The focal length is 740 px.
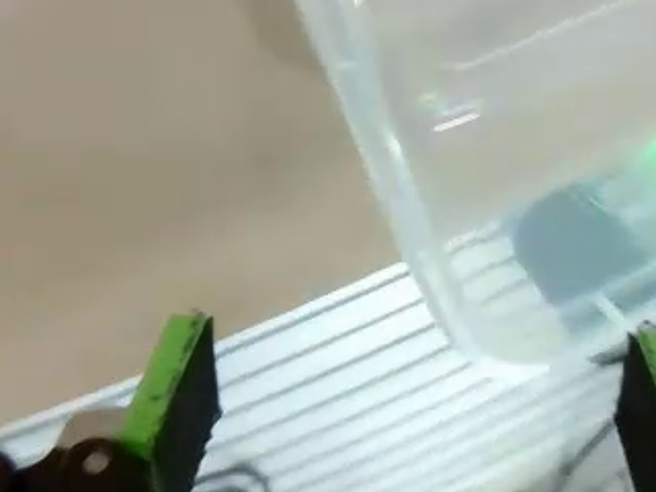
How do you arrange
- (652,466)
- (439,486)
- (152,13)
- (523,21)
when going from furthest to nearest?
1. (439,486)
2. (523,21)
3. (152,13)
4. (652,466)

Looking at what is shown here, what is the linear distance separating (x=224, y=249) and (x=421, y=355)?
31.4 cm

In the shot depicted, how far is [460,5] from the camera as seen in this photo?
24.8cm

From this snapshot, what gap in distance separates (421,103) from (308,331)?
27.6 cm

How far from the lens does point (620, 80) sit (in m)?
0.29

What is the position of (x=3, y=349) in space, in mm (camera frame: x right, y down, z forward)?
(-130, 44, 278)

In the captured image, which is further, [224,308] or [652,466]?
[224,308]

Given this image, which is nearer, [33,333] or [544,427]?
[33,333]

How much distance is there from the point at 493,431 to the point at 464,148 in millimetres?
428

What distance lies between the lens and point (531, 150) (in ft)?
0.96

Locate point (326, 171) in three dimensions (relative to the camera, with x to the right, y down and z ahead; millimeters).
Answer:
(0, -27, 272)

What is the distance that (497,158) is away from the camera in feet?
0.95

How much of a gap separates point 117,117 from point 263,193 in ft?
0.20

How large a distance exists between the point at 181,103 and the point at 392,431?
42.9 centimetres

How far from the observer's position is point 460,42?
256mm

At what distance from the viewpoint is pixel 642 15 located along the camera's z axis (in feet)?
0.89

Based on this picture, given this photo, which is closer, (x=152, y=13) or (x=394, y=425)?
(x=152, y=13)

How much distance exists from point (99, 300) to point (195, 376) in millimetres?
162

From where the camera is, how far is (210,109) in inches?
9.69

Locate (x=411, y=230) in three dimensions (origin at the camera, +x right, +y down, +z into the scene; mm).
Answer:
(20, -4, 178)

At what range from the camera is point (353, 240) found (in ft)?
0.97

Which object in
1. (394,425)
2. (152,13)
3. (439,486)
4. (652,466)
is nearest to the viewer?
(652,466)

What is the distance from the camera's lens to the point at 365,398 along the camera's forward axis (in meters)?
0.57
